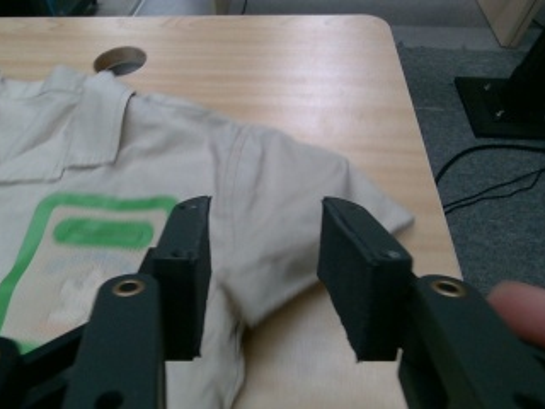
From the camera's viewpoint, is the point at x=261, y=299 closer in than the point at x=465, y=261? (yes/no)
yes
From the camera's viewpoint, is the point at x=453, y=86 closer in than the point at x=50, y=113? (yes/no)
no
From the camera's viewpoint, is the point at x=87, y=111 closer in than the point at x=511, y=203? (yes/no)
yes
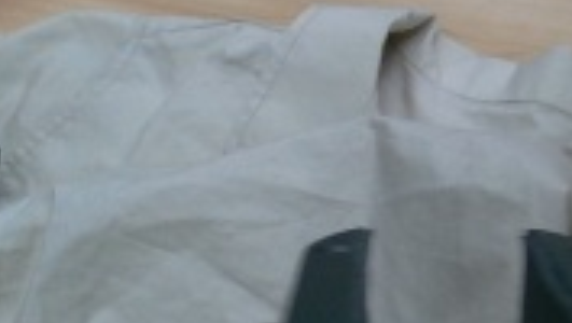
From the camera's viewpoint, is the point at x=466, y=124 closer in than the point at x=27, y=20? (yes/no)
yes
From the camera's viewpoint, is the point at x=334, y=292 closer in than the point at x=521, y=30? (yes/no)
yes
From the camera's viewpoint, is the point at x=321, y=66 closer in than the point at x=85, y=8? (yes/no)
yes
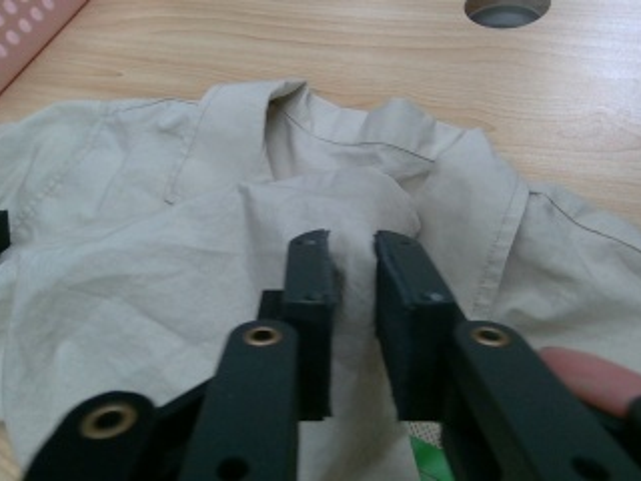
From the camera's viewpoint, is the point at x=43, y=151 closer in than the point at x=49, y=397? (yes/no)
no
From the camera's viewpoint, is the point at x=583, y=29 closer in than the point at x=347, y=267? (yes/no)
no
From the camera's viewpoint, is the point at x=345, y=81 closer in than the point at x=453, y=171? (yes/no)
no
